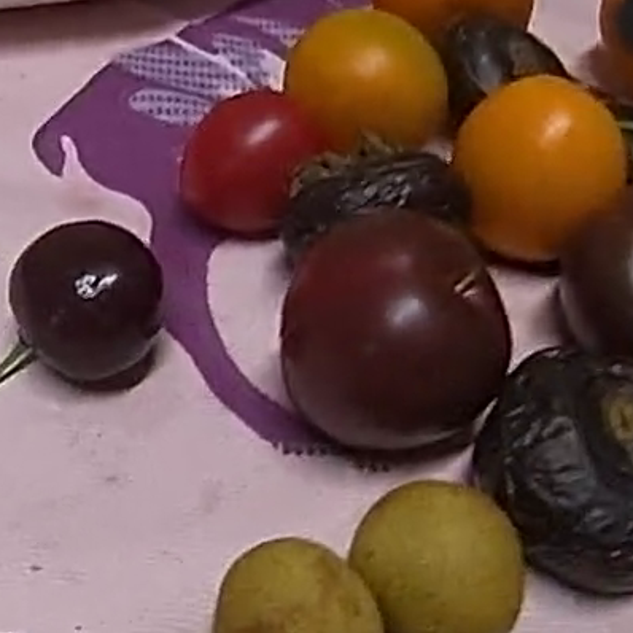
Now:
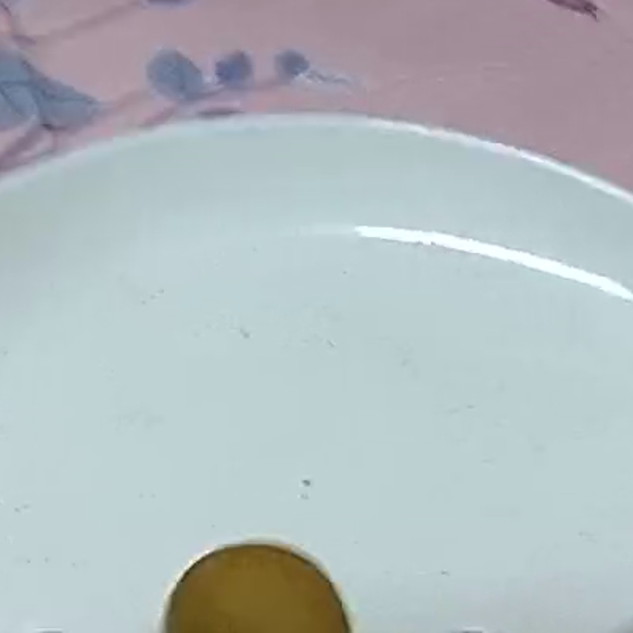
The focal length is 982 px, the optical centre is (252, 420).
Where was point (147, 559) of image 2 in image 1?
out of view
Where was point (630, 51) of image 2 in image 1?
out of view
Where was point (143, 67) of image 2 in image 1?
out of view
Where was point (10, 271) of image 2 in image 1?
out of view
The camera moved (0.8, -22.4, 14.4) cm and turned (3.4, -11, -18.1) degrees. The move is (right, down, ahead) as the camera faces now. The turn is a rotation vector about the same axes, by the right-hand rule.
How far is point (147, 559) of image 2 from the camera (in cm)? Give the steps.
Match in image 1: out of view, so can't triangulate
Estimated depth ≈ 19.0 cm
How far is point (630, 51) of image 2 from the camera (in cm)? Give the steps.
Match in image 1: out of view, so can't triangulate
Estimated depth ≈ 35.4 cm
